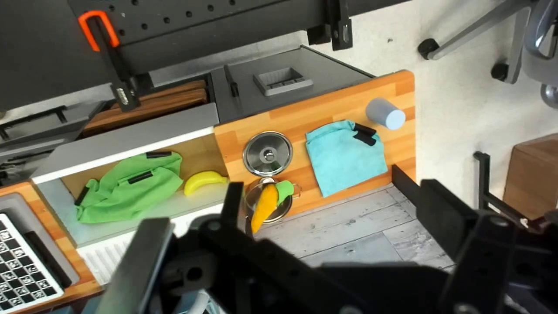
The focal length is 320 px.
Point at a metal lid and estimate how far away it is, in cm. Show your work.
Pixel: (268, 149)
Endpoints: (250, 171), (285, 136)
Span in the image = √((285 - 250)² + (171 - 136)²) = 49 px
Real span ≈ 9.9 cm
Distance = focal length · real span / span in the image = 320 · 9.9 / 49 = 64.7 cm
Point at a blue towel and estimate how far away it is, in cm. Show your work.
Pixel: (347, 160)
Endpoints: (312, 166), (380, 139)
Span in the image = √((380 - 312)² + (166 - 139)²) = 73 px
Real span ≈ 15.0 cm
Distance = focal length · real span / span in the image = 320 · 15.0 / 73 = 65.8 cm
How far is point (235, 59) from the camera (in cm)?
108.2
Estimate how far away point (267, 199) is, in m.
0.63
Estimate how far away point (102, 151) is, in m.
0.65
